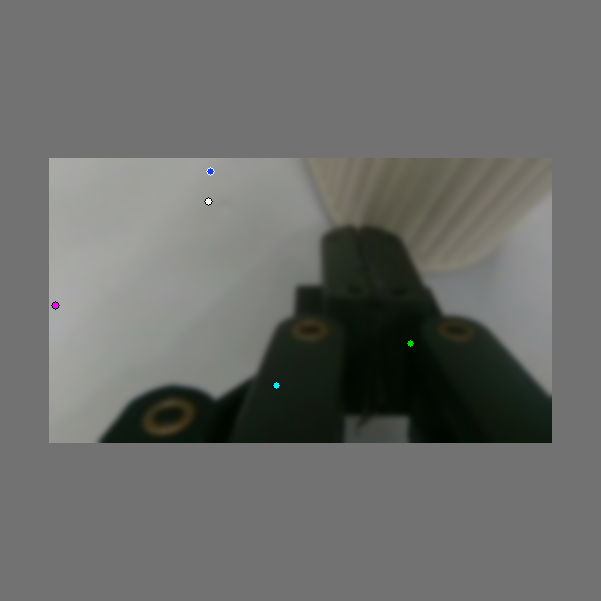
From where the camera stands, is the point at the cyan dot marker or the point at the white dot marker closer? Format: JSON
{"value": "point at the cyan dot marker"}
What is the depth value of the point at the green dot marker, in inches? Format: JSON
{"value_in": 3.0}
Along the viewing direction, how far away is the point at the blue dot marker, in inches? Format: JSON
{"value_in": 4.8}
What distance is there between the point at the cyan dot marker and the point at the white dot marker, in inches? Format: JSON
{"value_in": 2.9}
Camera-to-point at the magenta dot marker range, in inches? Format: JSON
{"value_in": 4.3}
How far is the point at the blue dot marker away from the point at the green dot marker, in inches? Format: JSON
{"value_in": 3.1}
